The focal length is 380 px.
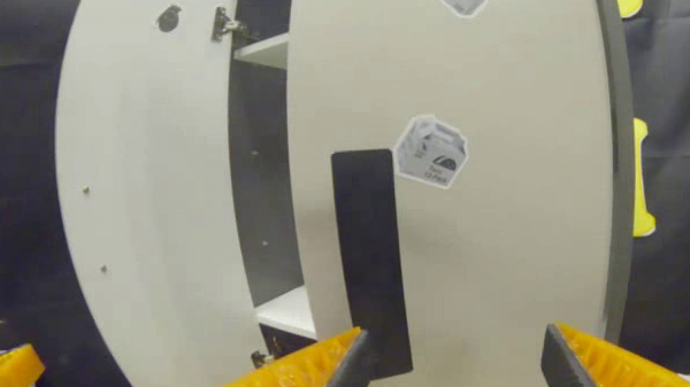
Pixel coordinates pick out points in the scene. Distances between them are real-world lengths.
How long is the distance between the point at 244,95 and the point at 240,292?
32.3 cm

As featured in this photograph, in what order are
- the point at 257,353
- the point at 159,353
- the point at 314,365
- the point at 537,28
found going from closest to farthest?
the point at 314,365 → the point at 537,28 → the point at 159,353 → the point at 257,353

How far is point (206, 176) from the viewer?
0.47 meters

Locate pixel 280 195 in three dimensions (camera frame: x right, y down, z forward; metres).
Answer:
(-0.108, 0.004, 0.598)

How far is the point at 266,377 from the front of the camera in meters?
0.11

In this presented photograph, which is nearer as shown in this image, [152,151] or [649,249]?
[152,151]

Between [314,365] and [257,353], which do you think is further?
[257,353]

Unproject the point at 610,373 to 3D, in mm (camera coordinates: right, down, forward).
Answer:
(79, 68, 81)

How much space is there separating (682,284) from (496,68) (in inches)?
31.11

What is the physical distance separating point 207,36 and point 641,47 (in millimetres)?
860

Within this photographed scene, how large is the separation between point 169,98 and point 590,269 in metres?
0.51

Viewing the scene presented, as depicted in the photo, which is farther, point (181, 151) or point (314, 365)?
point (181, 151)

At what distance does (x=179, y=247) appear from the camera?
0.44 meters

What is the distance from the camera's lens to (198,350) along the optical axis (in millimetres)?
436

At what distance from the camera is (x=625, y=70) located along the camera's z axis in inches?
8.73

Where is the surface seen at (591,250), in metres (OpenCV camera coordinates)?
(0.201, 0.057, 0.252)

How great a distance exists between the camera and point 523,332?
0.896 ft

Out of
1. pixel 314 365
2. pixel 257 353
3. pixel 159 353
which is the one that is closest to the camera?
pixel 314 365

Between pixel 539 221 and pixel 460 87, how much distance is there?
5.26 inches

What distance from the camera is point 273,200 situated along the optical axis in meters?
0.59

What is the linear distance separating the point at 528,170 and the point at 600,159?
0.07 metres

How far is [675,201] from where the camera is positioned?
553mm

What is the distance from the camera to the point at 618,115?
231 millimetres
